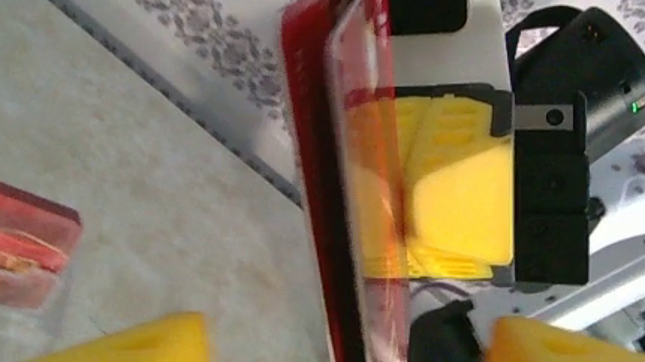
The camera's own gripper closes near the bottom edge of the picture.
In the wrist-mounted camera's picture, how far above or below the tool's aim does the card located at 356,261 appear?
Up: 0.7 inches

